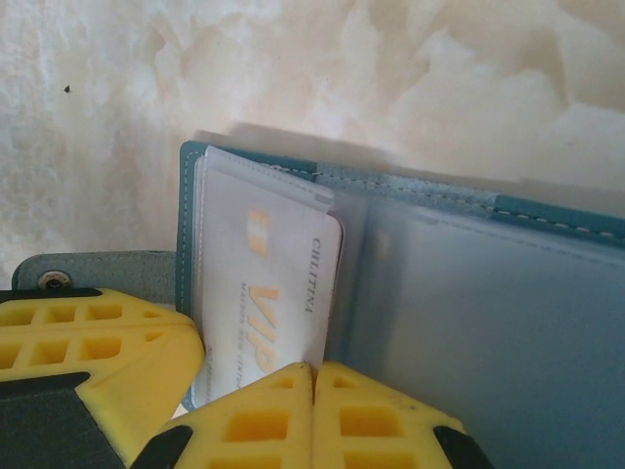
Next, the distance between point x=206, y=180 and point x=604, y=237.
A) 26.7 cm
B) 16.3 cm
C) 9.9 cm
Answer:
C)
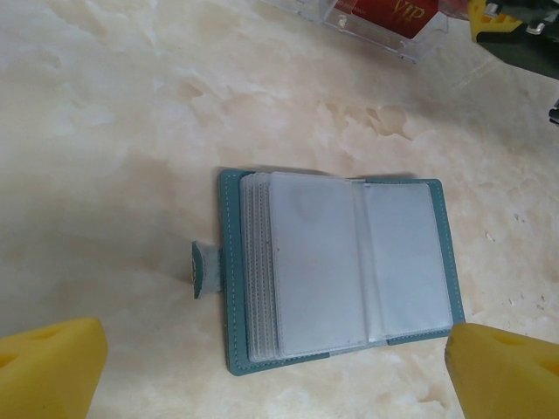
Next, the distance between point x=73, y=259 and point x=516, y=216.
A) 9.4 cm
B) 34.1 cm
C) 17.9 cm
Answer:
B)
